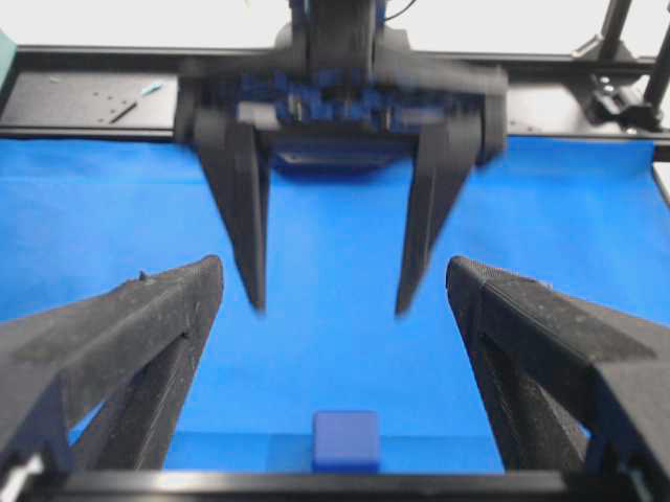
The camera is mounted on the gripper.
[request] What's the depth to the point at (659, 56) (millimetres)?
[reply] About 716 mm from the camera.
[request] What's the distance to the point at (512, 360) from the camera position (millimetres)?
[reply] Estimated at 122 mm.
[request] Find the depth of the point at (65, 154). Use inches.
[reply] I'd say 25.9 in.
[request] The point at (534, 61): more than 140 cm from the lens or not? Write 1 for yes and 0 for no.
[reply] 0
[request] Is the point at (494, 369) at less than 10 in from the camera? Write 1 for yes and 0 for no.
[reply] 1
